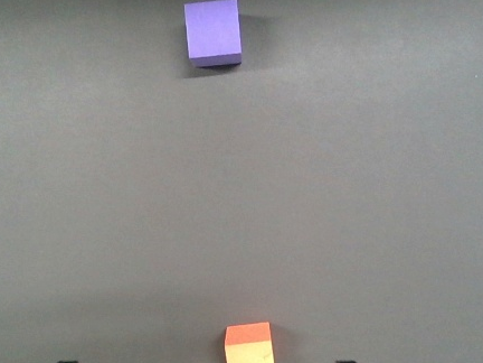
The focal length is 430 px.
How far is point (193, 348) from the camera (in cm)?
62.5
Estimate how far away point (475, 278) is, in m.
0.584
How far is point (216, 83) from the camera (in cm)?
56.1
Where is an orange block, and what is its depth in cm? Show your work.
Position in the image: (248, 342)
Opposite edges: (225, 358), (272, 353)
Size in pixels = sqrt((272 - 225)^2 + (358 - 353)^2) = 47 px
True size ≈ 6.1 cm
Distance = focal length * true size / size in pixels = 430 * 6.1 / 47 = 55.8 cm
